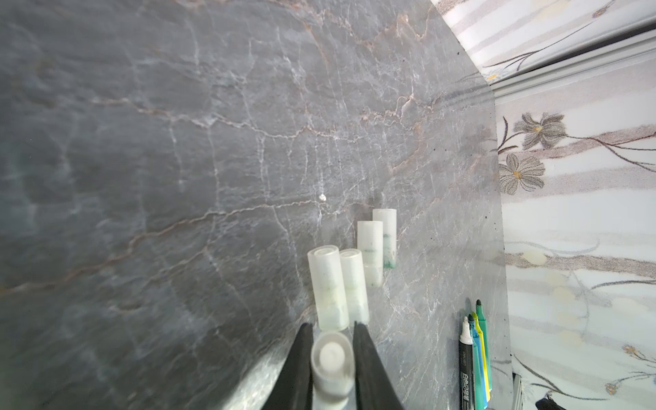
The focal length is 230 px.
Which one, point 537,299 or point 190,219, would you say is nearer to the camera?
point 190,219

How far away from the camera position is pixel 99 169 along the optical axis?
62 millimetres

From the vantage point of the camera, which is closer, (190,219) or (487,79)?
(190,219)

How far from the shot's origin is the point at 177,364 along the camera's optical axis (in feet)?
0.24

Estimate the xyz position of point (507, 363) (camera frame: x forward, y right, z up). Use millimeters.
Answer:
(515, 387, -339)

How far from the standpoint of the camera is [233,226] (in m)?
0.09

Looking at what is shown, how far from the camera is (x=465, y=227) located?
0.32 metres

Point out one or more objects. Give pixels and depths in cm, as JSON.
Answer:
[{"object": "white pen cap", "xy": [331, 358], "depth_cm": 7.4}]

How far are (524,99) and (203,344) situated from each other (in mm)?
775

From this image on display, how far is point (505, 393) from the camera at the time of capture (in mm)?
485

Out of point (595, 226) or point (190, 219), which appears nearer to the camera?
point (190, 219)

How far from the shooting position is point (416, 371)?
19.2 cm

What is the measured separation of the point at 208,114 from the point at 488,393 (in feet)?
1.42

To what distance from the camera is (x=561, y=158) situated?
1.771ft

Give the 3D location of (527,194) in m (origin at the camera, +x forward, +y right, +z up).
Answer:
(0.588, 0.492, 0.019)

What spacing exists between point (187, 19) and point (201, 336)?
0.334 feet

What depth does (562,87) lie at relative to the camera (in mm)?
528
